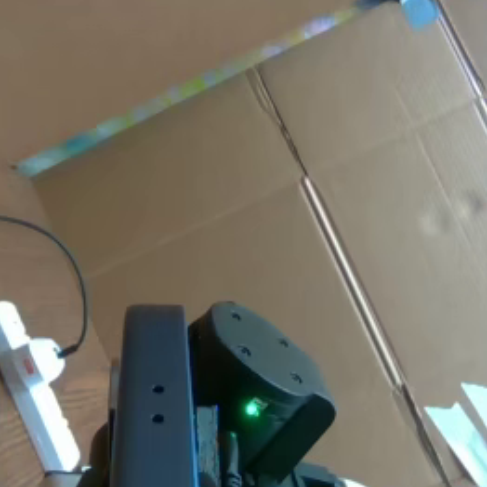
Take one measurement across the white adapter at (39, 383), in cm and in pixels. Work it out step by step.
Real size ≈ 5.8 cm
Endpoints: (12, 395), (58, 375)
Size in pixels = √((58 - 12)² + (395 - 375)²) = 50 px
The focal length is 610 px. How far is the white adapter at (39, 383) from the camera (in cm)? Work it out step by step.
Depth = focal length · real size / size in pixels = 610 · 5.8 / 50 = 70.8 cm
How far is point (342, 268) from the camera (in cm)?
100.0
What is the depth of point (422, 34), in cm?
97.7
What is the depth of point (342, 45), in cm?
100.2
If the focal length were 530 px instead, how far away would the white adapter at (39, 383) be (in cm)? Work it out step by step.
Depth = focal length · real size / size in pixels = 530 · 5.8 / 50 = 61.5 cm
